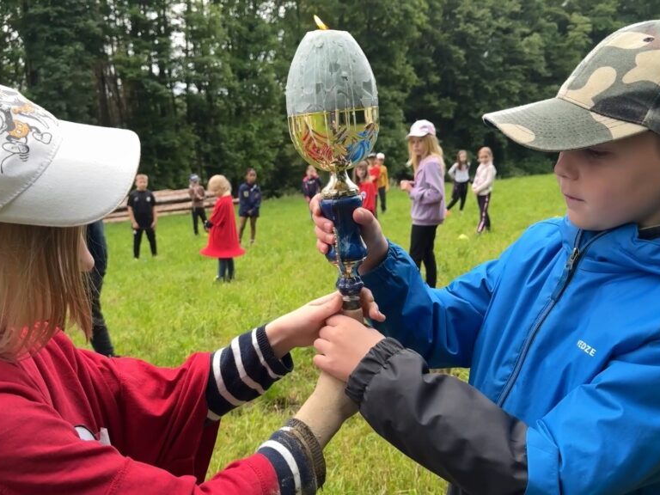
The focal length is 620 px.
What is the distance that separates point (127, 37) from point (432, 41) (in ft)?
72.6

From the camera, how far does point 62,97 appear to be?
24.2 meters

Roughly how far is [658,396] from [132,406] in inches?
54.3

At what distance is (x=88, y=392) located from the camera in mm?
1706

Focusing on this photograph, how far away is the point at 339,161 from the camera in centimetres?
183

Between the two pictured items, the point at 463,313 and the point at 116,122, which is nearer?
the point at 463,313

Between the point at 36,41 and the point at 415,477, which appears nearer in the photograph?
the point at 415,477

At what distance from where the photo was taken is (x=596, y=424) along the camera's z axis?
132 cm

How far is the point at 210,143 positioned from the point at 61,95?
28.5 feet

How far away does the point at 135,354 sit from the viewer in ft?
18.6

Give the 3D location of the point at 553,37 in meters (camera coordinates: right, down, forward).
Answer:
(16.67, -15.73, 46.65)

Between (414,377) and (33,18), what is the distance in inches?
1098

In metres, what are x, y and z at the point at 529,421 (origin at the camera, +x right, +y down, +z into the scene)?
(0.52, 0.45, 1.61)

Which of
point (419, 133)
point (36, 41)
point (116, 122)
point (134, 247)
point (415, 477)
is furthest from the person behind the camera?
point (116, 122)

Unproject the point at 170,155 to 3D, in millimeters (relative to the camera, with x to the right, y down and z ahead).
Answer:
(-7775, -4502, 29739)

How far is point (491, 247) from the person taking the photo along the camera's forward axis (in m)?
10.4

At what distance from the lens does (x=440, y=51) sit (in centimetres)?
4322

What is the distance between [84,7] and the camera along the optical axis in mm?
25680

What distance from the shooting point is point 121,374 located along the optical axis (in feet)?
6.05

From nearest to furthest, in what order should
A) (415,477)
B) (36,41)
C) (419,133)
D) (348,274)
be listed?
(348,274) < (415,477) < (419,133) < (36,41)

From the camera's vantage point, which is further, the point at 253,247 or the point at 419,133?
the point at 253,247

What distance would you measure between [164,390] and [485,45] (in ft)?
149

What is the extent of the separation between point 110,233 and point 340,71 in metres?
18.6
